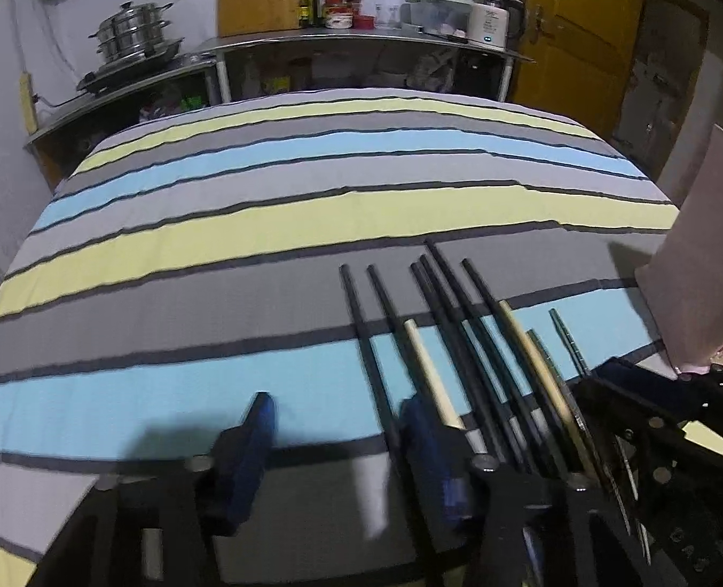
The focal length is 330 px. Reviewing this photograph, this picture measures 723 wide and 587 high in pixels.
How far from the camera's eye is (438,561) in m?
0.085

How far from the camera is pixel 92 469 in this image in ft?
0.294

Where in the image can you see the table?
(240,220)

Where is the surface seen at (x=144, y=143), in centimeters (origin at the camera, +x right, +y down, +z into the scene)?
(-23.6, -17.2, 27.9)

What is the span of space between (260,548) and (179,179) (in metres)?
0.252

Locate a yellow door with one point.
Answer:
[576, 22]

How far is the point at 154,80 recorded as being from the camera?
0.656 metres

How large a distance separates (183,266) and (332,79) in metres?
1.307

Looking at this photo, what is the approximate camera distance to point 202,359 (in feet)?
0.425

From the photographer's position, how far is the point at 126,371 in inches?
4.78

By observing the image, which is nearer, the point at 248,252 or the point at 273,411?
the point at 273,411

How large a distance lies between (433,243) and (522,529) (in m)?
0.153

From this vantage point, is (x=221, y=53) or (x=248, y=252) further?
(x=221, y=53)

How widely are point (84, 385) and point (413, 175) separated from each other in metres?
0.243

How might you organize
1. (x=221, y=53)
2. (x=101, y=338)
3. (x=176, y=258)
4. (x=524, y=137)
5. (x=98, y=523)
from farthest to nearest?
(x=221, y=53)
(x=524, y=137)
(x=176, y=258)
(x=101, y=338)
(x=98, y=523)

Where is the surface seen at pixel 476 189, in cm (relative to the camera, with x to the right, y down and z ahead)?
(8.3, -7.6, 22.1)

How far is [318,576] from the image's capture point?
0.263 ft

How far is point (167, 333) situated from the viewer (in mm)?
136

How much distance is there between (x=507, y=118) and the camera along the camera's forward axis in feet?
1.157
